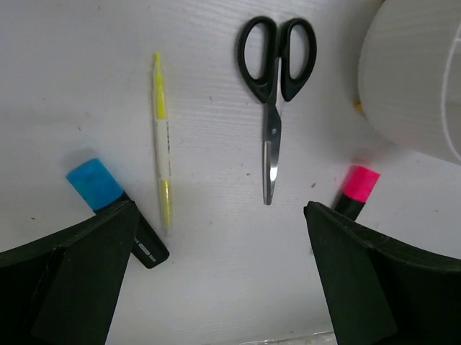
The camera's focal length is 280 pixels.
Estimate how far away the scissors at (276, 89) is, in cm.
22.8
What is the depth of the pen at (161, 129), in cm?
22.5
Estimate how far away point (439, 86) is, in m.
0.160
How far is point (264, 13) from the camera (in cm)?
20.7
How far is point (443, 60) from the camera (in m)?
0.154
